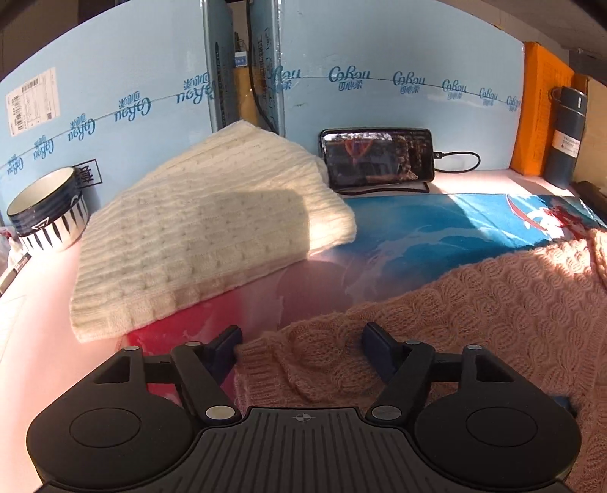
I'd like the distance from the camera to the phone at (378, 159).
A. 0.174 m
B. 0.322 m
B. 0.322 m

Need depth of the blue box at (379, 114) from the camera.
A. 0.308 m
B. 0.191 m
A. 0.308 m

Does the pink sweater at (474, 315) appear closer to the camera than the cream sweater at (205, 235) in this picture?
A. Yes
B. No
A. Yes

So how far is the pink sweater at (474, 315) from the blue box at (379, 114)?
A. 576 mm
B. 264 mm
B. 264 mm

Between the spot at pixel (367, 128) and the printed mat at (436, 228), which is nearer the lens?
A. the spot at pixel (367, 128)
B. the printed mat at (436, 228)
B. the printed mat at (436, 228)

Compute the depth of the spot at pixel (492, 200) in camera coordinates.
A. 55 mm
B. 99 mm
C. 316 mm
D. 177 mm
C. 316 mm

